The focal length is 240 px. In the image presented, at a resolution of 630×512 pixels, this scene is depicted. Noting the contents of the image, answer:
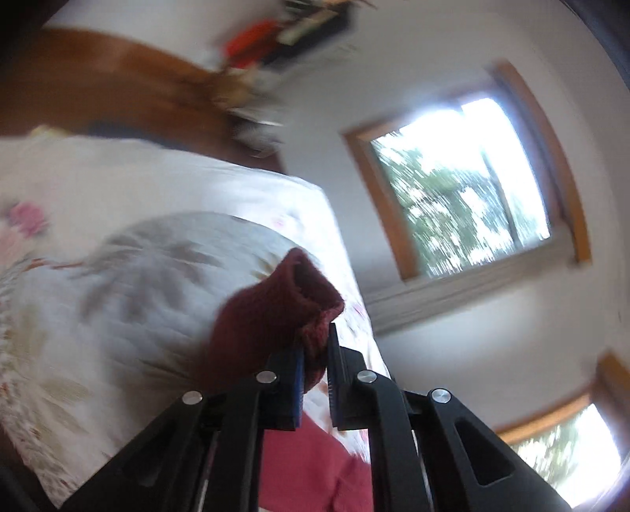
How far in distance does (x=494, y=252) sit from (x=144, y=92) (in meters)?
3.108

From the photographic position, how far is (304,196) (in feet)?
4.003

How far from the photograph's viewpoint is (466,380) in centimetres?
175.7

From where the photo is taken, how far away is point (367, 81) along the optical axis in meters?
1.745

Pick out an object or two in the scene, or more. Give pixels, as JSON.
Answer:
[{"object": "sleeve cuff", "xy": [284, 299]}, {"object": "bright window", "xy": [461, 185]}]

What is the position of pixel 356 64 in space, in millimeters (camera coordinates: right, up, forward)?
(417, 1955, 1721)

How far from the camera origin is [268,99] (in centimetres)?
201.7

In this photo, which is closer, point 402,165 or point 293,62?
point 293,62

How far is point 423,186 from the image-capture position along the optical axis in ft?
6.104

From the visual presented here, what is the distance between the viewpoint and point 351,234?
6.605 feet

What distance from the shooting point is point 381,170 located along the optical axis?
1934 mm

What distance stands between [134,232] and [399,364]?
7.309 ft

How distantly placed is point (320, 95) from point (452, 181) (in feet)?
4.832

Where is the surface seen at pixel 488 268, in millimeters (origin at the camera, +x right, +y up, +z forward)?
(1337, -20, 1501)

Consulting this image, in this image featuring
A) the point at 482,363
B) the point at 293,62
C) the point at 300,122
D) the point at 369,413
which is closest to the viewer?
the point at 369,413

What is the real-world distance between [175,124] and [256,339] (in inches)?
77.88

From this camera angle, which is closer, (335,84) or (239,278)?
(239,278)

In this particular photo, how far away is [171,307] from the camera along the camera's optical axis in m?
0.201
